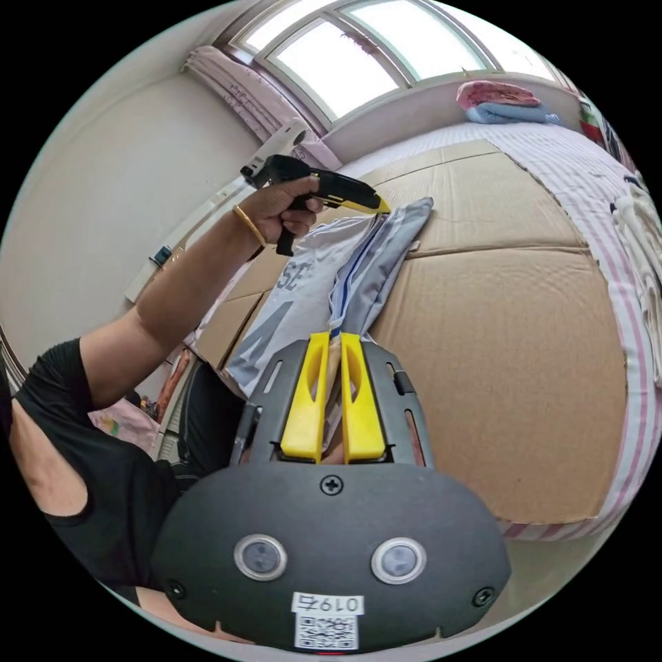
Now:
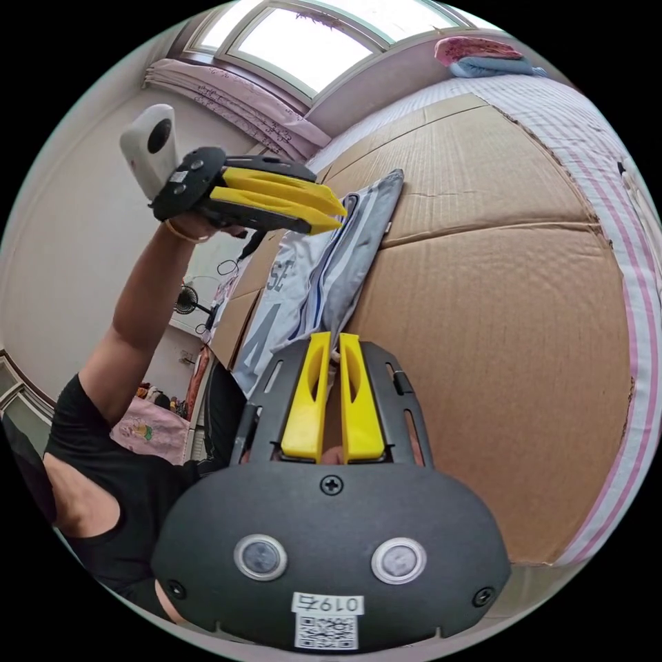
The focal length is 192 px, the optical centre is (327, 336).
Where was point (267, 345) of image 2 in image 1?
[275, 340]
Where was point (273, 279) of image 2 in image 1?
[285, 278]
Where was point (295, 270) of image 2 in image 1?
[312, 272]
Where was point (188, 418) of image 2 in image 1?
[158, 420]
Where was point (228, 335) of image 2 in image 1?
[220, 335]
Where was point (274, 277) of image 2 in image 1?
[287, 277]
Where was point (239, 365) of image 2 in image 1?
[234, 361]
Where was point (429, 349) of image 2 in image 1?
[466, 335]
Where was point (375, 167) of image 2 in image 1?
[394, 194]
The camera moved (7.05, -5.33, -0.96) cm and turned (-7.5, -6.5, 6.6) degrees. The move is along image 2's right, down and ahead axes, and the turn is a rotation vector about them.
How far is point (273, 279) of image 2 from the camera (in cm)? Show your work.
Match in image 1: (285, 278)
Lens distortion: small
Corrected for the turn = (285, 278) rotated by (7.5, 6.5, -6.6) degrees = (298, 255)
Disparity in x = 298 − 273 = 25 px
Pixels from centre = 298 − 327 = -29 px
Depth = (focal length × move right − pixels from centre × move ahead) ÷ disparity = (192 × 7.05 − (-29) × (-0.96)) ÷ 25 = (1353.6 − 27.84) ÷ 25 = 1325.76 ÷ 25 = 53.0 cm
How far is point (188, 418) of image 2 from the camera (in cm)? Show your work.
Match in image 1: (158, 420)
Lens distortion: too large to triangulate
Estimated depth ≈ 126.0 cm
